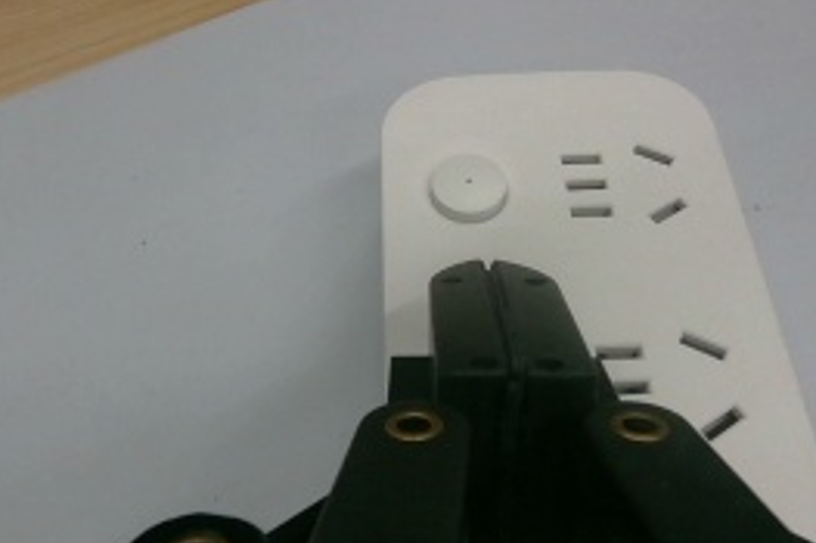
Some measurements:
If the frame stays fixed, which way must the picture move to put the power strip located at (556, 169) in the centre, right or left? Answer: left
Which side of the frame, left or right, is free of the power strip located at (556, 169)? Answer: left
